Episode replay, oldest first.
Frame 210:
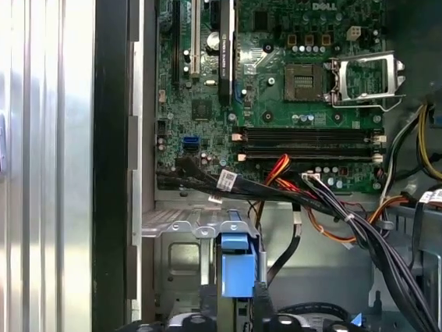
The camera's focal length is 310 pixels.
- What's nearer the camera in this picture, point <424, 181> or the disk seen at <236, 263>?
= disk seen at <236, 263>
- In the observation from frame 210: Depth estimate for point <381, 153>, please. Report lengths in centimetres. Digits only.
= 31.9
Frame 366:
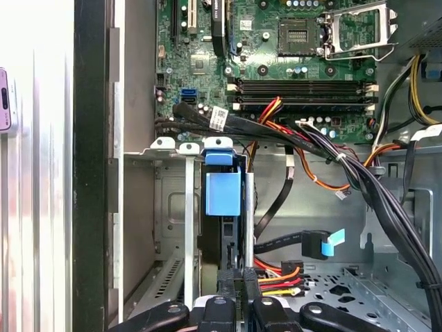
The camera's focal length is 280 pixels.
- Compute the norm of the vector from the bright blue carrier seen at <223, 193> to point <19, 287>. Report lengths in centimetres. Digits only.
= 32.7
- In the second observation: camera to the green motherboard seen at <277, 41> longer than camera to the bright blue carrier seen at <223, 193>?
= Yes
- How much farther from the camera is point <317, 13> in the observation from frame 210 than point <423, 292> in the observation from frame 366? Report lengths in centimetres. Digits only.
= 10.5
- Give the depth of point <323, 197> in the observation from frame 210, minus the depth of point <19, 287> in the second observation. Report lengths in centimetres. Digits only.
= -5.3
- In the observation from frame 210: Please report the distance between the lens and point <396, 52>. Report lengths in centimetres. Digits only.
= 32.4
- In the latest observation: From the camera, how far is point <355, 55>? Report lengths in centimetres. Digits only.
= 29.9
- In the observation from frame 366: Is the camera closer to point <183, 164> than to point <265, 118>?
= No
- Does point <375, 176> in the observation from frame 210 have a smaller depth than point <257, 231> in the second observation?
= No
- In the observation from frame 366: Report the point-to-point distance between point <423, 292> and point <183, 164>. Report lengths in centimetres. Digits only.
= 25.8
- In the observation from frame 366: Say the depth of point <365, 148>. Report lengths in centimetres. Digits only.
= 30.6
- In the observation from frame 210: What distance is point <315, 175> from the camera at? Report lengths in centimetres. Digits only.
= 30.9
